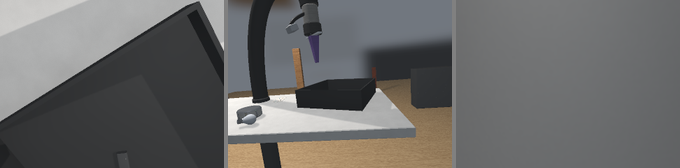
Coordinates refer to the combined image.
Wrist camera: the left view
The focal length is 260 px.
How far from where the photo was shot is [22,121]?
13.83 inches

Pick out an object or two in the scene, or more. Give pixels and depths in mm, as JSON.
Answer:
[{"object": "plug", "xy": [124, 164], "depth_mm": 339}, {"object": "bin", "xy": [161, 137], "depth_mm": 330}]

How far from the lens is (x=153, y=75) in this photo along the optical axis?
313mm

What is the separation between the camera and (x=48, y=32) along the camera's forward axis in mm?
322

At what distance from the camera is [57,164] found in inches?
14.19

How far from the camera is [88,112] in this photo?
0.336m

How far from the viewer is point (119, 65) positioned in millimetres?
316
